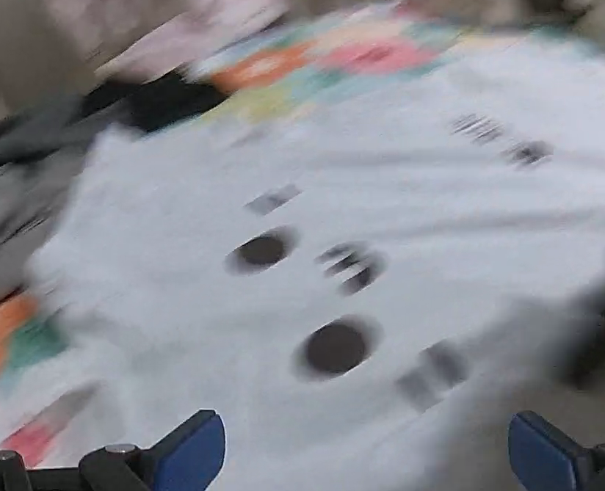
Tell me how far it is between point (28, 447) and point (424, 342). [cm] Format: JSON
Answer:
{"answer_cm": 27.9}
What's the length of the vector from point (365, 450) to point (197, 129) (cm)? Format: JSON
Answer:
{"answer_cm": 51.7}
Can you measure point (349, 96) to point (382, 39) (cm)? Format: JSON
Answer:
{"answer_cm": 24.2}
What's the camera depth reading for point (23, 125) (cm)? Format: JSON
Answer:
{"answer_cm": 87.7}
